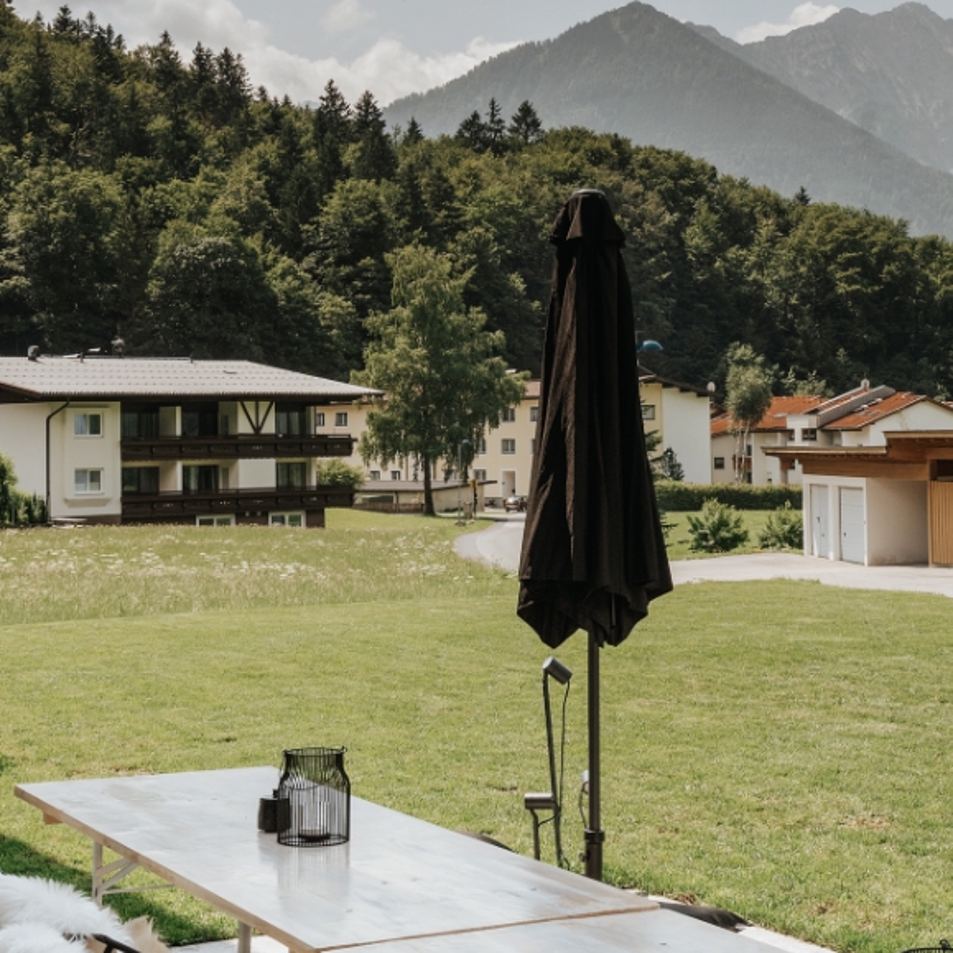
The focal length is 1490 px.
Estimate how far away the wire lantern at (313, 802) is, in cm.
416.8
